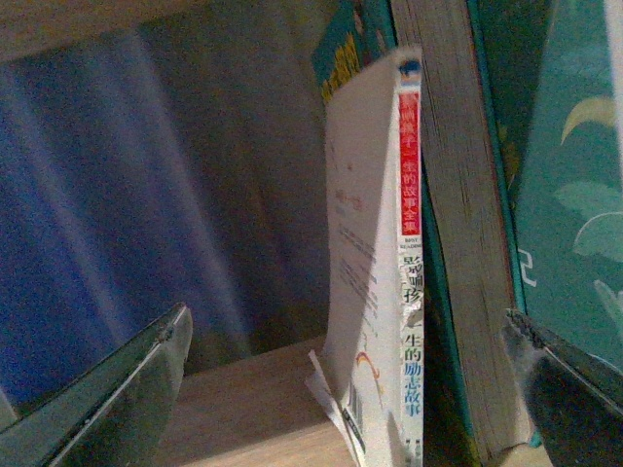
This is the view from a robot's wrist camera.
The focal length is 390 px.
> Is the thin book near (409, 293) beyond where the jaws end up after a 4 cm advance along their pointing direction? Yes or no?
no
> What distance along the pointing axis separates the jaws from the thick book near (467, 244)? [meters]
approx. 0.069 m
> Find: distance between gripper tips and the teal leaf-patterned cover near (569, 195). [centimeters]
approx. 9.1 cm
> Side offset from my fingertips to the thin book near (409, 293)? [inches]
right by 1.0 in
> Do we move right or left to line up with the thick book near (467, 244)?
right
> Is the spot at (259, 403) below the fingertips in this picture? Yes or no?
yes
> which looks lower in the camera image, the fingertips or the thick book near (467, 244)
the fingertips
